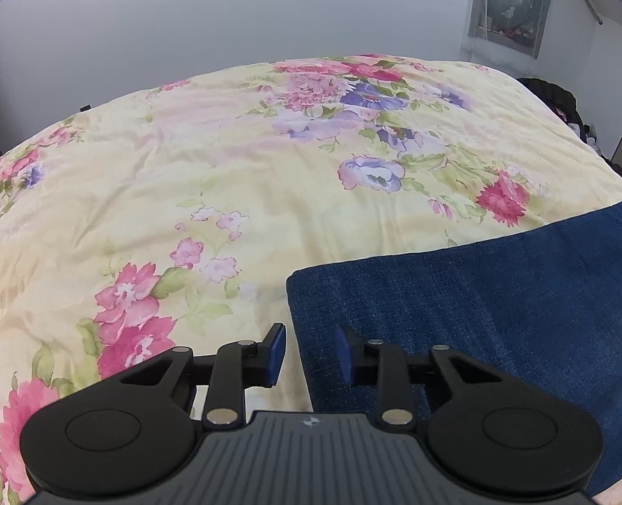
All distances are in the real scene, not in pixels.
What's the length of the vector from the spot at (209, 187) to the spot at (459, 109)? No need to be exact.

Roughly 436 mm in a straight line.

What is the depth value of the spot at (173, 87)? No need to be exact.

542 mm from the camera.

Please identify which of the spot at (209, 187) and the spot at (459, 109) is nearest the camera.

The spot at (209, 187), it seems.

